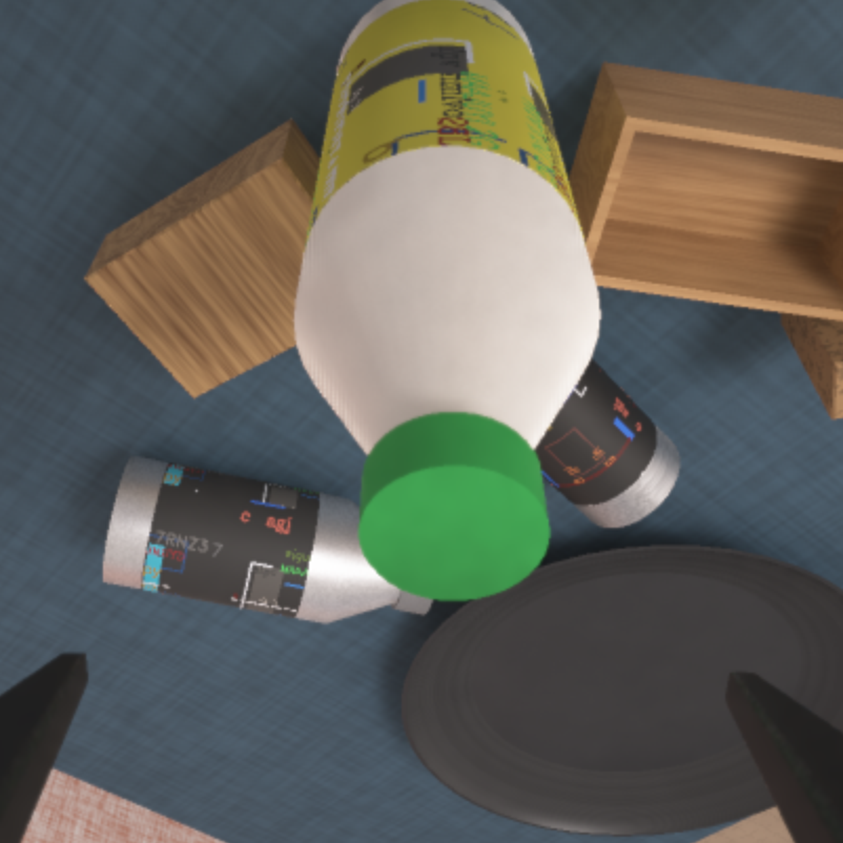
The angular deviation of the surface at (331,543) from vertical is 30 deg.
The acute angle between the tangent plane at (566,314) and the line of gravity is 25 deg.
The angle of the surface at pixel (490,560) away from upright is 90 deg.
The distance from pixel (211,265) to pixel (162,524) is 10.9 cm.
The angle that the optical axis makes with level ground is 51 deg.
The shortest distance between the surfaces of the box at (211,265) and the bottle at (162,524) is 4.6 cm.
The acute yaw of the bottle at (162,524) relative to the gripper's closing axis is 12 deg.
